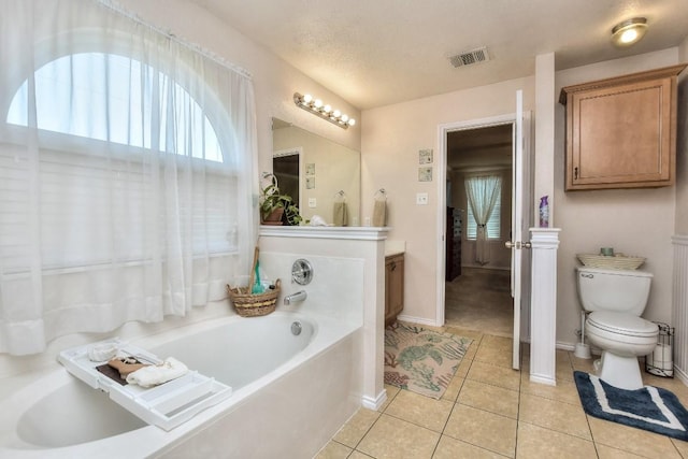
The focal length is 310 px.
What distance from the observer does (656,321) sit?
229cm

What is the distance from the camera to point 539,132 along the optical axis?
2.38 metres

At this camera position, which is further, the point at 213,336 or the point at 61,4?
the point at 213,336

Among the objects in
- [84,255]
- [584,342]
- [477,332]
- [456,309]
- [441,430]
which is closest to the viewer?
[84,255]

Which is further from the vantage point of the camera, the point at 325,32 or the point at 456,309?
the point at 456,309

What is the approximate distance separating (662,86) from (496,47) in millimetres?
1105

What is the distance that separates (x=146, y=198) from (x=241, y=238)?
0.61 m

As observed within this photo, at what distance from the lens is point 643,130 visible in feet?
7.00

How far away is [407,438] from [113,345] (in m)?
1.42

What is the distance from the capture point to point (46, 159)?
49.1 inches

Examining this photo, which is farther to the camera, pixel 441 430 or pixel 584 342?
pixel 584 342

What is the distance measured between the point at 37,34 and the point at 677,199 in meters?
3.79

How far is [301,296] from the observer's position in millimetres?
1937

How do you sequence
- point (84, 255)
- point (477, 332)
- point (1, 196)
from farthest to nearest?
point (477, 332) > point (84, 255) > point (1, 196)

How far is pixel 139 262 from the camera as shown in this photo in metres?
1.52

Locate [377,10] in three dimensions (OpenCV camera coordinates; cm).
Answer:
(21, -134, 189)

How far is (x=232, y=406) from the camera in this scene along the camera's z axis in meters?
1.01

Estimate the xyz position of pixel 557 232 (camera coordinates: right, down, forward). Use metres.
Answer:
(1.37, 0.02, 1.98)

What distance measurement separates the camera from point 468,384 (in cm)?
204

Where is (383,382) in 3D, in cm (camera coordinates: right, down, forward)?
(24, 95, 192)

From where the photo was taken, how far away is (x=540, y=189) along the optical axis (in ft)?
7.78

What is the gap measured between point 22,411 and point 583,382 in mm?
2852

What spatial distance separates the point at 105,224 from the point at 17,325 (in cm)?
47
